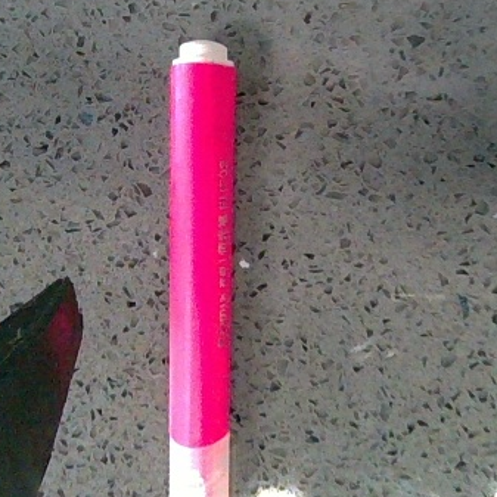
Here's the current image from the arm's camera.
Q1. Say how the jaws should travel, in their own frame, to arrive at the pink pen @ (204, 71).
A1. It's 0.9 in left, 0.8 in up and 2.2 in forward.

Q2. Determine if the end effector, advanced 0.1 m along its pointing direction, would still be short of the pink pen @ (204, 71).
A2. No

